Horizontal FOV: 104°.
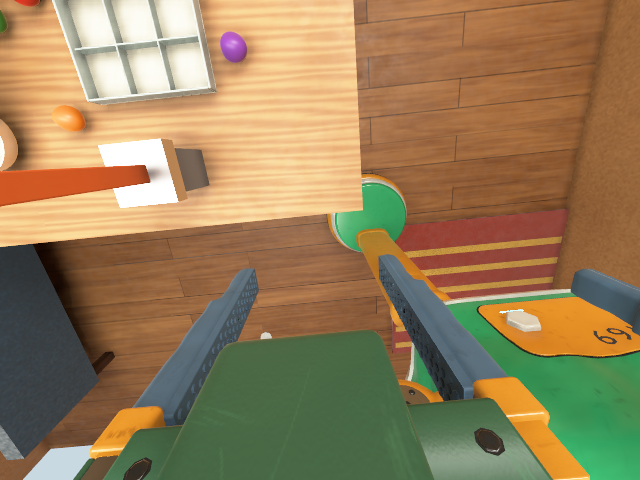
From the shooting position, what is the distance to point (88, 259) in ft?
4.87

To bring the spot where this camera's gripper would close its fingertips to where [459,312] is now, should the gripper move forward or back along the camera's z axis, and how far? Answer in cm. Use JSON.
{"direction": "forward", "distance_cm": 13.1}

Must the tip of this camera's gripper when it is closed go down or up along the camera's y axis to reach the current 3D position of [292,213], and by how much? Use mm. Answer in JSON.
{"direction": "up", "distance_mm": 79}

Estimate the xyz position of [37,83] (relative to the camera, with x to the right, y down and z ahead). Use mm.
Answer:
(-516, -286, 458)

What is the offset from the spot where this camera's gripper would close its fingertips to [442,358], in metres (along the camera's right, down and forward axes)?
(0.041, 0.016, -0.086)

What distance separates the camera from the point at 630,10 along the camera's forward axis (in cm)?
106.3

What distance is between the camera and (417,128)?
1.29 meters

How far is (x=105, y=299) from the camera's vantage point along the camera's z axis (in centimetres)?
156.9

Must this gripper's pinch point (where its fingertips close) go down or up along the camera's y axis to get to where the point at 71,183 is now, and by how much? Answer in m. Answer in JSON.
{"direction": "up", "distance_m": 0.079}

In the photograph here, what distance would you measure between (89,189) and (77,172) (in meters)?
0.02

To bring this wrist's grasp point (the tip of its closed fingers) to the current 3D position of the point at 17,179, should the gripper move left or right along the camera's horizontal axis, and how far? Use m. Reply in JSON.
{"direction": "left", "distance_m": 0.248}

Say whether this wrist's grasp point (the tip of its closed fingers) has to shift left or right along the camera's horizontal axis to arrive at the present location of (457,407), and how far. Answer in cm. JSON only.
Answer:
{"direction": "right", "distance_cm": 3.1}

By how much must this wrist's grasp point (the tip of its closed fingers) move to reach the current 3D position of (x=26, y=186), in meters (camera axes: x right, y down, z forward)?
(-0.247, -0.067, 0.046)

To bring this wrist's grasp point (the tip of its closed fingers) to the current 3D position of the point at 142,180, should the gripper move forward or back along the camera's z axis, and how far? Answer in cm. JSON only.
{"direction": "forward", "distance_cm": 18.7}

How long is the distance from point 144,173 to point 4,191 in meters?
0.17

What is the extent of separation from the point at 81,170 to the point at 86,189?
0.02 metres

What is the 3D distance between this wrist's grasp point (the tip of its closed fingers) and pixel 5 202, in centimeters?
25.3

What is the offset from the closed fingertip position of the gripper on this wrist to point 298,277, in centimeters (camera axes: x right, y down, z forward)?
(-13.1, 20.9, 137.6)

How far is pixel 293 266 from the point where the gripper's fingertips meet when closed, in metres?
1.37

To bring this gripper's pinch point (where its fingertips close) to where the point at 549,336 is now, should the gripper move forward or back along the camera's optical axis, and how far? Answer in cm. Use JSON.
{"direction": "forward", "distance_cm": 7.7}
